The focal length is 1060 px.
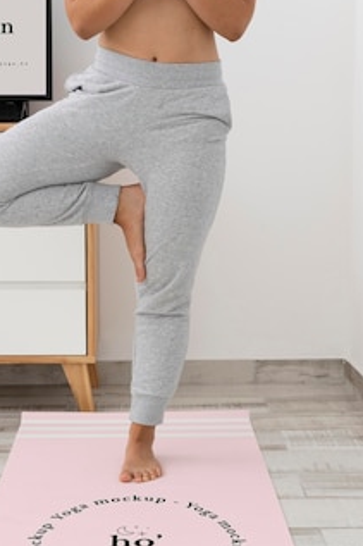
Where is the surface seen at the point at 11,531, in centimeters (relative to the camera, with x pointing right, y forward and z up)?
(-33, 208, -50)

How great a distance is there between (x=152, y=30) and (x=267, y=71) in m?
1.03

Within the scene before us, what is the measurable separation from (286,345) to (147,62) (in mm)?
1348

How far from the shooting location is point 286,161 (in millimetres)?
3226

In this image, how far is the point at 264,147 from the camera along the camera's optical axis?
321 centimetres

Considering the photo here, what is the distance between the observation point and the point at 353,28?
125 inches

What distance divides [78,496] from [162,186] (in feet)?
2.22

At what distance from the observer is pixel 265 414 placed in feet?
9.65

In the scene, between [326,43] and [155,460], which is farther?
[326,43]

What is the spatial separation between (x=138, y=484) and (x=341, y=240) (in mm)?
1236

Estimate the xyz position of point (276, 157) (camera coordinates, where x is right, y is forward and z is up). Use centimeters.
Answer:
(29, 322, 35)

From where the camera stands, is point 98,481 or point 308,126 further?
point 308,126

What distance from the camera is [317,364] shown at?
3.30m

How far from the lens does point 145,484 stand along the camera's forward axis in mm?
2337

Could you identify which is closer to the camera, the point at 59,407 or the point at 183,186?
the point at 183,186

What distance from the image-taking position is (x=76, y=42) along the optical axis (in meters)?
3.15

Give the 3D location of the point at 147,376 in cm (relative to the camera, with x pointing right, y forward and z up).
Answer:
(-7, 231, -22)

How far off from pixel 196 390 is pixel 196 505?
1002 millimetres

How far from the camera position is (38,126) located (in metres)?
2.20

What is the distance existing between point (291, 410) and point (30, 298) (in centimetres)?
79

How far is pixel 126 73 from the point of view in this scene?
2.20m
